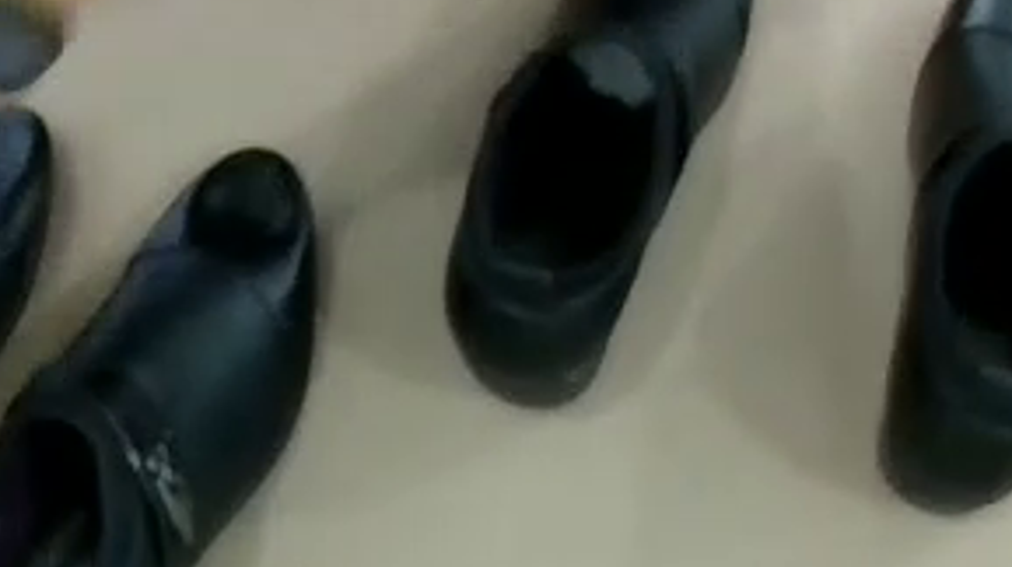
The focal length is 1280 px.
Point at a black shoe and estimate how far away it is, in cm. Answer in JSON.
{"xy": [590, 131], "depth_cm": 47.6}
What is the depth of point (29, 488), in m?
0.46
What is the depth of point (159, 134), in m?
0.58
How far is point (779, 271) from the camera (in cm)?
52.7
